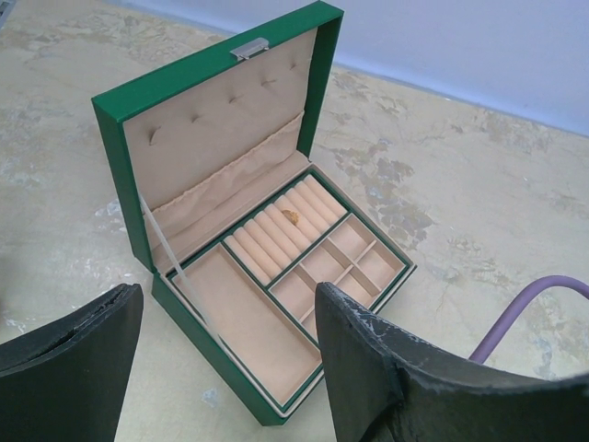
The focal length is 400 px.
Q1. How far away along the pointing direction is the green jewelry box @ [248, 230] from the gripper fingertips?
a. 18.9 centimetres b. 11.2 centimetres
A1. a

